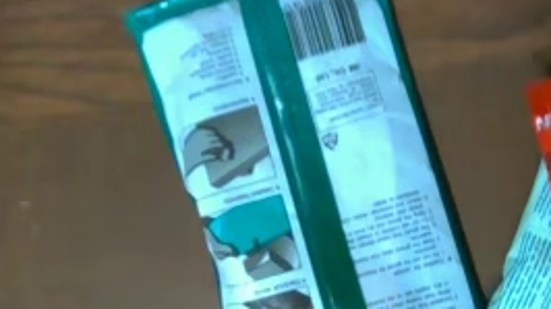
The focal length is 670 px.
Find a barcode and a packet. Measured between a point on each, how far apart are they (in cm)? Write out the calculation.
Barcode: pixel (324, 25), depth: about 33.9 cm
Packet: pixel (274, 54), depth: about 34.3 cm
Offset in the image plane: about 2.9 cm
Depth offset = 34.3 - 33.9 = 0.4 cm
Straight-line distance = sqrt(offset in the image plane^2 + depth offset^2) = sqrt(2.9^2 + 0.4^2) = 2.9 cm
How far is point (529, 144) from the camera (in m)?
0.324
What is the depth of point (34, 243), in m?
0.413
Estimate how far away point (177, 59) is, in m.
0.358
